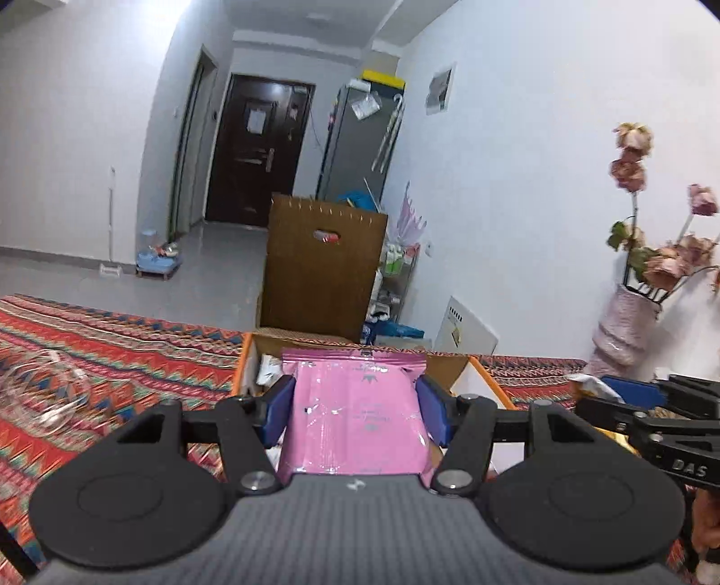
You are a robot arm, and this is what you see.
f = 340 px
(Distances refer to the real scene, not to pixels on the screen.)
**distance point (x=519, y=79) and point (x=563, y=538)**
160.3 centimetres

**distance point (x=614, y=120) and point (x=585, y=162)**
18.1 centimetres

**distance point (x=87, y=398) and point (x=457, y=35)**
251.8 centimetres

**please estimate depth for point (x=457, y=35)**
165.4 centimetres

